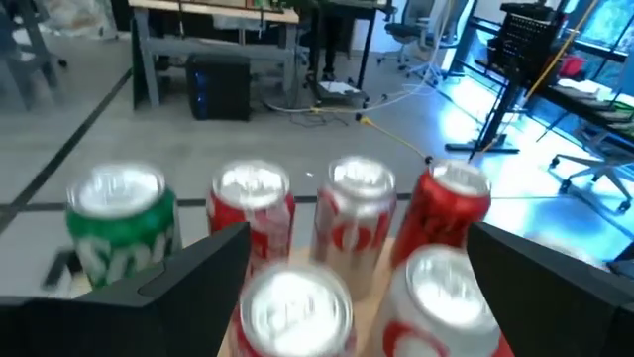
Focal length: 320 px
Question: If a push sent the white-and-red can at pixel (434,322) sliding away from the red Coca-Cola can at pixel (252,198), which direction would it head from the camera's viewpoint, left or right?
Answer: right

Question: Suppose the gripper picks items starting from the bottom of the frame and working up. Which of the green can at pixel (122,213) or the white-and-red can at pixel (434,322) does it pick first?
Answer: the white-and-red can

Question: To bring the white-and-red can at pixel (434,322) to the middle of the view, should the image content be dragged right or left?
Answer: left

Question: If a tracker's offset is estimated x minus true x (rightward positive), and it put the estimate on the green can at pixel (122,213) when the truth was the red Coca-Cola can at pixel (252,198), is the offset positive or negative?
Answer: negative

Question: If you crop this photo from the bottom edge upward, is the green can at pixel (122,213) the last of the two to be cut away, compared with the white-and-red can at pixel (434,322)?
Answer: yes

